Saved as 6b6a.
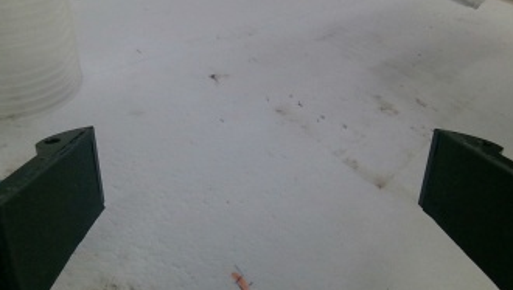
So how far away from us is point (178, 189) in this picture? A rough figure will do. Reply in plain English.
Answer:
Point (178, 189) is at a depth of 6 in.
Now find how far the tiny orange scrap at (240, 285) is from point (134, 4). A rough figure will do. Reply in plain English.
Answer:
Going straight from point (134, 4) to the tiny orange scrap at (240, 285) covers 10 in.
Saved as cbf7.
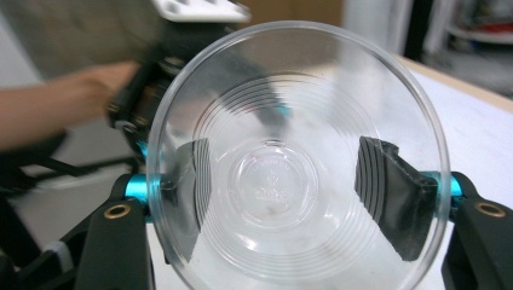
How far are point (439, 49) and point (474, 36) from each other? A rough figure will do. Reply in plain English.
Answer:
The Euclidean distance from point (439, 49) to point (474, 36) measures 10 in.
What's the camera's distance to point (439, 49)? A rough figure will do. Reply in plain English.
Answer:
Point (439, 49) lies at roughly 86 in from the camera.
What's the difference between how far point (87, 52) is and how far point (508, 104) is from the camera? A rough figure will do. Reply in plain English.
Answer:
Relative to point (508, 104), point (87, 52) is further back by 69 in.
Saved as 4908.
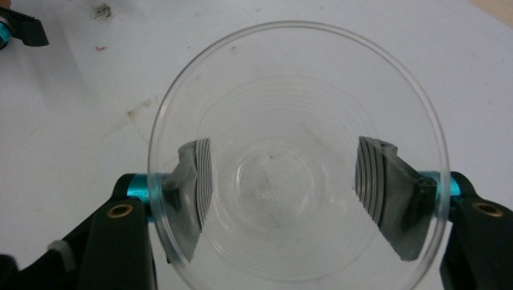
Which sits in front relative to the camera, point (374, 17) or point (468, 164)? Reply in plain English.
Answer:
Between point (374, 17) and point (468, 164), the one that comes first in depth is point (468, 164).
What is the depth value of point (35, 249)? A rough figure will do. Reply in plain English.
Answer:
Point (35, 249) is at a depth of 8 in.
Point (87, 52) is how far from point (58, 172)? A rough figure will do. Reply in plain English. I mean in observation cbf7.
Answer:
The segment joining point (58, 172) and point (87, 52) has a length of 45 in.
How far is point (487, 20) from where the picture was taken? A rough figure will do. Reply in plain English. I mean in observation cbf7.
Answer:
Looking through the camera, point (487, 20) is about 83 in away.
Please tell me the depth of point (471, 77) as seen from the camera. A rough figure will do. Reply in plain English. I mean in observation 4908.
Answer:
Looking through the camera, point (471, 77) is about 10 in away.
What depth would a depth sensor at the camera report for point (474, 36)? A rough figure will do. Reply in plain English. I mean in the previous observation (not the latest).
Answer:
The z-distance from the camera to point (474, 36) is 83 in.
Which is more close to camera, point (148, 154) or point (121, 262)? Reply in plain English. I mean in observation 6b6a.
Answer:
Between point (148, 154) and point (121, 262), the one more in the foreground is point (121, 262).
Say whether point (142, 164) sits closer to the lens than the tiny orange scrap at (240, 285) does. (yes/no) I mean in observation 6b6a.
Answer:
No
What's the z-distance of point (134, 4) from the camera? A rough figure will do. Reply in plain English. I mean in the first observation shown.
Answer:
The z-distance from the camera to point (134, 4) is 11 in.
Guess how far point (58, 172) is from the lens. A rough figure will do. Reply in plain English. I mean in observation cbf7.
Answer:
Point (58, 172) appears at a camera distance of 61 in.
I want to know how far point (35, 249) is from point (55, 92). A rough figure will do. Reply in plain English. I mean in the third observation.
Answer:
The distance from point (35, 249) to point (55, 92) is 6 in.
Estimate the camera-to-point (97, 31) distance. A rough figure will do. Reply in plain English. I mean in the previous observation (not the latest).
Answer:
Looking through the camera, point (97, 31) is about 84 in away.
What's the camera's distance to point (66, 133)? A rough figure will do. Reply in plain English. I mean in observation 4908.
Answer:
Looking through the camera, point (66, 133) is about 9 in away.
